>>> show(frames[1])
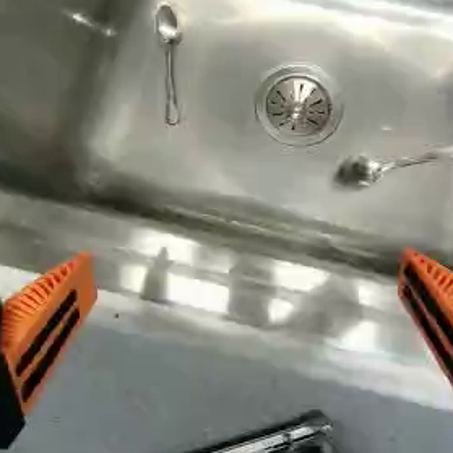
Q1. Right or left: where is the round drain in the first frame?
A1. right

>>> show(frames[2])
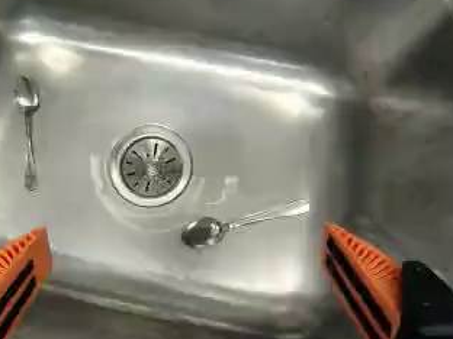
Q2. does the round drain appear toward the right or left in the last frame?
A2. left

